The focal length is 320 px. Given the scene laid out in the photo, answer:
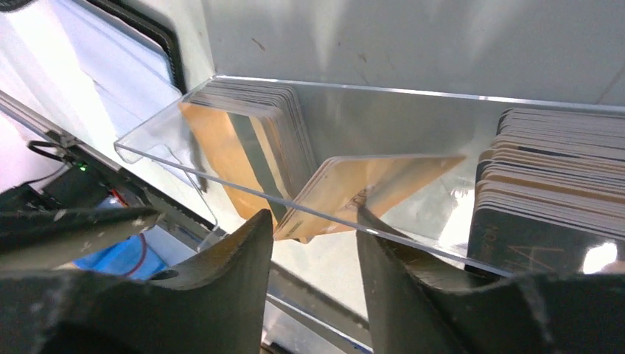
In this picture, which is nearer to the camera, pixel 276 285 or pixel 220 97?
pixel 220 97

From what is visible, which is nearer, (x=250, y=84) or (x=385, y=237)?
(x=385, y=237)

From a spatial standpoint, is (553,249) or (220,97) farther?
(220,97)

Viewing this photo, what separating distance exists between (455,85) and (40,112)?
0.53 m

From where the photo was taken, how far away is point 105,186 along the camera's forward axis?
441 millimetres

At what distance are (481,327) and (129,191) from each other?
464mm

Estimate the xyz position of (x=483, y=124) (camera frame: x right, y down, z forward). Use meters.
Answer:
(0.057, -0.018, 0.107)

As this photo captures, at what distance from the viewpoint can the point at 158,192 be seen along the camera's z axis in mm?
388

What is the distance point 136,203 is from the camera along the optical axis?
0.44 metres

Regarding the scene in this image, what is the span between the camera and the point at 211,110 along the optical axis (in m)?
0.14

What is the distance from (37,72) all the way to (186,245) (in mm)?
277

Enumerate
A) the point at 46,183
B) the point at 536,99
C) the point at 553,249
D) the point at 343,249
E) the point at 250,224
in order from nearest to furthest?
the point at 553,249 → the point at 536,99 → the point at 250,224 → the point at 343,249 → the point at 46,183

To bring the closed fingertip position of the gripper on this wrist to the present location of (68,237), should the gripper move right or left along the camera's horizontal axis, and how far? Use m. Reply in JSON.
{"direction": "left", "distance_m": 0.080}

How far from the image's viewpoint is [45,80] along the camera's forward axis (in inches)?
12.81

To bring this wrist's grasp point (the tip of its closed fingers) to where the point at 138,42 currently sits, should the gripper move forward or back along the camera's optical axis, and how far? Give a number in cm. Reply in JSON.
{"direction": "forward", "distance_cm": 2.1}

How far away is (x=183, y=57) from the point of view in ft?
0.56

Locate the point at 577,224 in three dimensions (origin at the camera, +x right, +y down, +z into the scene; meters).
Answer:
(0.059, 0.010, 0.070)

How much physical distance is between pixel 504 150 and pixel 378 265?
0.156 ft

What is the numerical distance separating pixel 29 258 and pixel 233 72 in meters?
0.11

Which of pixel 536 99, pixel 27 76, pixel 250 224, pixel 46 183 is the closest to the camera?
pixel 536 99

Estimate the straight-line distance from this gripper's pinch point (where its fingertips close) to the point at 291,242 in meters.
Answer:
0.13

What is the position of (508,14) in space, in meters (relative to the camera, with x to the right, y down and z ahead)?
(0.051, -0.044, 0.083)

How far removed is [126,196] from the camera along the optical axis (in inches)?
17.47

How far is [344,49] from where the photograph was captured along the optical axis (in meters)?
0.12

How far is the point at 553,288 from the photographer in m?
0.03

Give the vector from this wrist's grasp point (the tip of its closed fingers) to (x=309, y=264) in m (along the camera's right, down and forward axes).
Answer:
(-0.005, 0.059, 0.132)

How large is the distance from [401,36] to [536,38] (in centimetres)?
3.7
